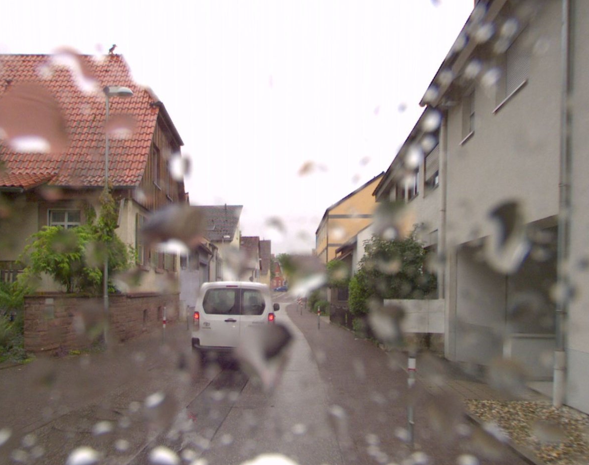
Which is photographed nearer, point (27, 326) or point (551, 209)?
point (551, 209)

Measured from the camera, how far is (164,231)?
59.8 ft

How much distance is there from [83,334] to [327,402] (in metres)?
6.71

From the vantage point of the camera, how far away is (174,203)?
65.7ft

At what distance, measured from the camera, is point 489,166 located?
10.1m

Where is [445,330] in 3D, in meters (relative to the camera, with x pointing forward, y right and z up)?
(12.58, 3.78, -2.52)

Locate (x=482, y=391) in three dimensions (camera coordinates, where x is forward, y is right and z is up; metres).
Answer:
(7.62, 2.88, -2.47)

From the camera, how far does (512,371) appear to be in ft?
27.7

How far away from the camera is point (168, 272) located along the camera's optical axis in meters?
18.9

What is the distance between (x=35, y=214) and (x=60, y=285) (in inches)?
143

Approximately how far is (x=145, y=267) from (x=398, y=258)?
7.74 meters

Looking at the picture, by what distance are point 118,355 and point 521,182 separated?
865 cm

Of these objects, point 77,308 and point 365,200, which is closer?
point 77,308

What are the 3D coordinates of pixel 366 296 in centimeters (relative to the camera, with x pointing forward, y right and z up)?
(1568, 223, -210)

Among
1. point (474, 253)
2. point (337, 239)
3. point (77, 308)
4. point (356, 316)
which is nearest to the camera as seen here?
point (77, 308)

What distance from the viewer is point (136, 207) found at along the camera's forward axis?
14254 mm

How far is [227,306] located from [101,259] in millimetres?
3481

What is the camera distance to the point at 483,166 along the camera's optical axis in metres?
10.4

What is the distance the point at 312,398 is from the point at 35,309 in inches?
236

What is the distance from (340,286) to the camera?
34.1m

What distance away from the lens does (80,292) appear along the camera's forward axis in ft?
36.4

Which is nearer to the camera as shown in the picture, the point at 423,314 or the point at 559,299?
the point at 559,299

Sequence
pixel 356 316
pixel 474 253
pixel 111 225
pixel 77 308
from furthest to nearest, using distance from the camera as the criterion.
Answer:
1. pixel 356 316
2. pixel 474 253
3. pixel 111 225
4. pixel 77 308
